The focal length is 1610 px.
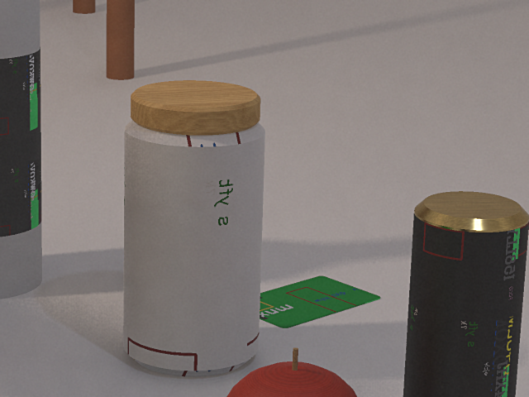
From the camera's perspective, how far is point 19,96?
3.171 ft

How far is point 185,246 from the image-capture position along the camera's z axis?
0.857 m

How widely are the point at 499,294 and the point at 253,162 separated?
0.600 feet

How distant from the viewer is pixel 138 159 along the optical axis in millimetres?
857

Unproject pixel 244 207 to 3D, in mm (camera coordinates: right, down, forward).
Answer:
(-11, 5, 863)

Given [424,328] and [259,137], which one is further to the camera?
[259,137]

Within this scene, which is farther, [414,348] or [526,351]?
[526,351]

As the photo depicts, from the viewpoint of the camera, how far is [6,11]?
94.6 cm

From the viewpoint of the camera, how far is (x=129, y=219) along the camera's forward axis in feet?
2.868

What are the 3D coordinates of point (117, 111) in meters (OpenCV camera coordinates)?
(-0.135, -0.080, 1.481)

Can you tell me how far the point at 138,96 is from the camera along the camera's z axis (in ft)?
2.825

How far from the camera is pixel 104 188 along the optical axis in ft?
4.047

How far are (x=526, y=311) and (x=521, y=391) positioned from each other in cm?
12.9

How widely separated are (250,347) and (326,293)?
5.31 inches

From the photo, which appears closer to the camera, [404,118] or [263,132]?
[263,132]

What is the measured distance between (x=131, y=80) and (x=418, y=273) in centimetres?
90.3

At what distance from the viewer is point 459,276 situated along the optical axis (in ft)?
2.388
